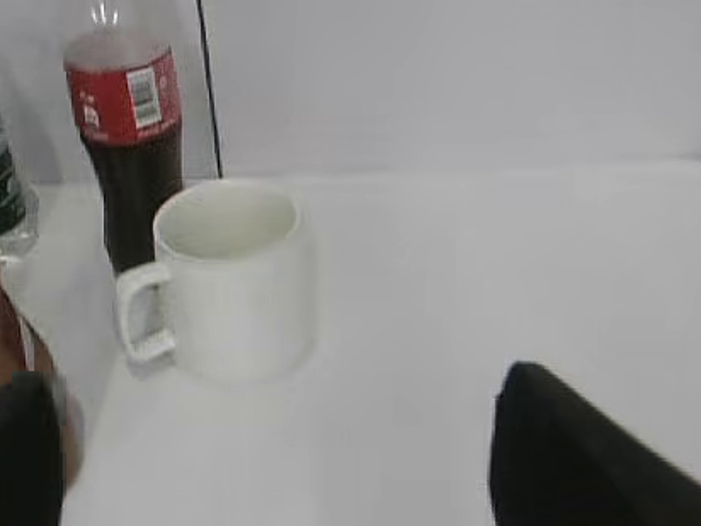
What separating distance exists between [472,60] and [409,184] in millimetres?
94

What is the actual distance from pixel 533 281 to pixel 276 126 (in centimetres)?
22.0

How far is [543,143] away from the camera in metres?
0.617

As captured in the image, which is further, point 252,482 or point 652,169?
point 652,169

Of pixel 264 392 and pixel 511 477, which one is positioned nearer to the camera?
pixel 511 477

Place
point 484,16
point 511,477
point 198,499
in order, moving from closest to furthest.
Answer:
1. point 511,477
2. point 198,499
3. point 484,16

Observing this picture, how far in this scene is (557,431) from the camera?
99 mm

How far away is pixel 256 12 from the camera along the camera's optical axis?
1.810 feet

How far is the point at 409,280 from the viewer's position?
50.4cm

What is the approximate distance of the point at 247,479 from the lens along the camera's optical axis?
1.278ft

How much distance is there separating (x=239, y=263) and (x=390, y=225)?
173mm

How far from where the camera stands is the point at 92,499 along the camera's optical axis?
38.1 centimetres

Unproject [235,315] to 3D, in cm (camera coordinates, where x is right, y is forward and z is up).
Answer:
(-5.7, 41.1, -2.6)

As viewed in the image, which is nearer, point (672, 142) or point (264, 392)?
point (264, 392)

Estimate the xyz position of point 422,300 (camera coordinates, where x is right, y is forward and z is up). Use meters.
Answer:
(0.042, 0.489, -0.022)

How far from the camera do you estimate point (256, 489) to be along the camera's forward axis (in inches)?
15.13

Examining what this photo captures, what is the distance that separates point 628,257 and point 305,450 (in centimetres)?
24.0

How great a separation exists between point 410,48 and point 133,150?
0.213 metres

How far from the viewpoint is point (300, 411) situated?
42.3 cm

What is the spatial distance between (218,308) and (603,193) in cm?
29.4

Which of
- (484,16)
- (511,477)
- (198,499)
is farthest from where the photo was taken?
(484,16)

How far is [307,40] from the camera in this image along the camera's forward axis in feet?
1.852

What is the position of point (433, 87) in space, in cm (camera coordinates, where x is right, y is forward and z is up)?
(5.7, 58.9, 12.2)
